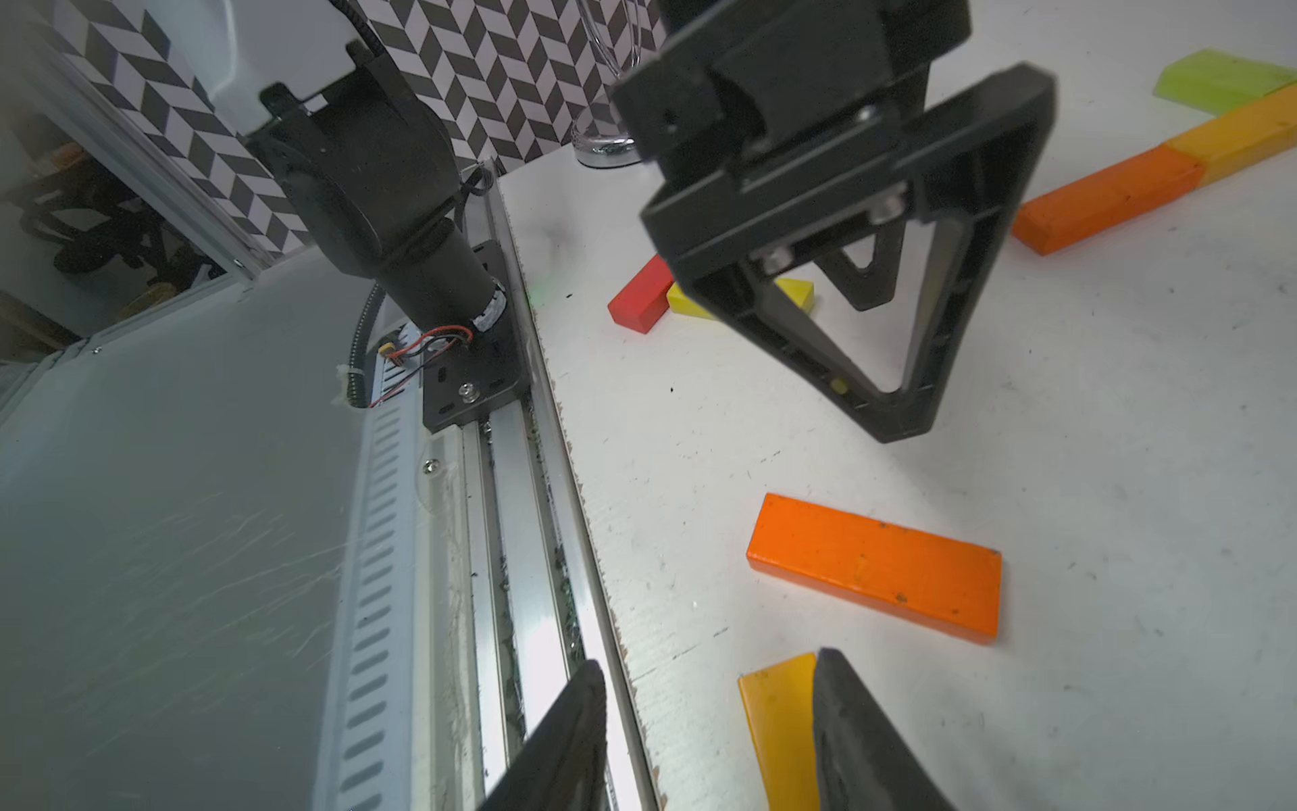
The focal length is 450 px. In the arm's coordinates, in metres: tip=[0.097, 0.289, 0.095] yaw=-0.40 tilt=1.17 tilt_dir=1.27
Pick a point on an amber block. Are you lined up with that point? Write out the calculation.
Amber block: at (780, 730)
Going straight down, the gripper lands at: (739, 740)
Gap right in the image ≈ 0.014 m
Gap up in the image ≈ 0.000 m
Image right, in the arm's axes = (cos(yaw), sin(yaw)) = (cos(-0.40), sin(-0.40)) = (0.921, -0.389)
Image up, in the arm's axes = (-sin(yaw), cos(yaw)) = (0.389, 0.921)
Move = gap right × image right + gap up × image up = 0.014 × (0.921, -0.389) + 0.000 × (0.389, 0.921) = (0.013, -0.005) m
New position = tip + move = (0.097, 0.289) + (0.013, -0.005) = (0.110, 0.284) m
Length of the move = √(0.013² + (-0.005)²) = 0.014 m
Lined up (within 0.02 m)? 0.014 < 0.02, so yes
